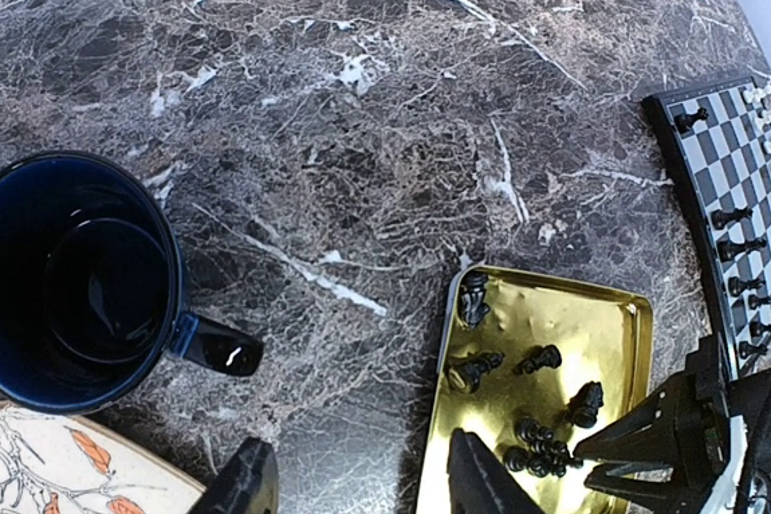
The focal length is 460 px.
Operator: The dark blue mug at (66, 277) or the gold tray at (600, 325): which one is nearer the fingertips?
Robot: My pick is the dark blue mug.
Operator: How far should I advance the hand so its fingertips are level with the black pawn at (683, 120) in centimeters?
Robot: 27 cm forward.
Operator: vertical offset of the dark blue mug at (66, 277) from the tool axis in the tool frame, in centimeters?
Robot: It's 2 cm down in the gripper's frame.
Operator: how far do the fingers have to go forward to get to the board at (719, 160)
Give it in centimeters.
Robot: Still 28 cm.
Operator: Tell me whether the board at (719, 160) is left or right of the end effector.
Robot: Right, judging by the image.
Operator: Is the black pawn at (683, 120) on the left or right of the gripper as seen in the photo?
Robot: Right, judging by the image.
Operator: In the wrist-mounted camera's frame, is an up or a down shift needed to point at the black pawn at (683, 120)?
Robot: Move up in the image.
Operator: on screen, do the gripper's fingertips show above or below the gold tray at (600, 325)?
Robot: In the 2D image, the gripper's fingertips are below the gold tray at (600, 325).
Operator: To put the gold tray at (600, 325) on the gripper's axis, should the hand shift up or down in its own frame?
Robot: Move down.
